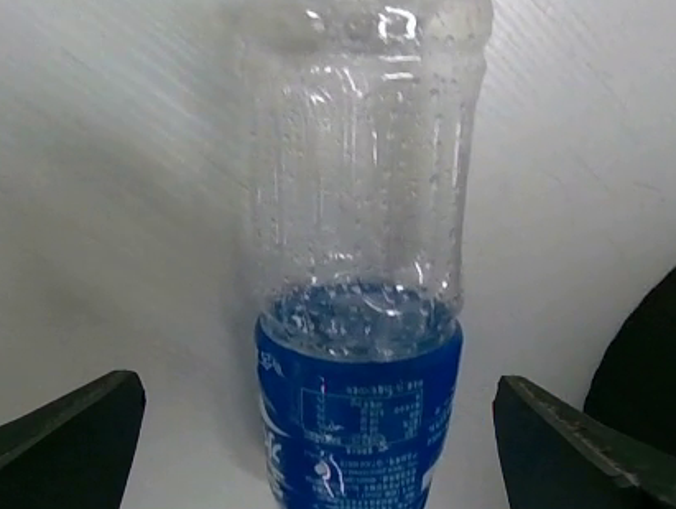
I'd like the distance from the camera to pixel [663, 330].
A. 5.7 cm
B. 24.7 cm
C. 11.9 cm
B
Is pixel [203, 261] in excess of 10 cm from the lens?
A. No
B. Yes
B
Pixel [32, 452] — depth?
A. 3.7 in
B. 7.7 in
A
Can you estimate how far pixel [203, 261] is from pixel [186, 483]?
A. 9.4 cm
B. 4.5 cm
A
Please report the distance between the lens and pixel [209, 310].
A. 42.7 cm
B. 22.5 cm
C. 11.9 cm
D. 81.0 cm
B
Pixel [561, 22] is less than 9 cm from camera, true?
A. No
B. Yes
A
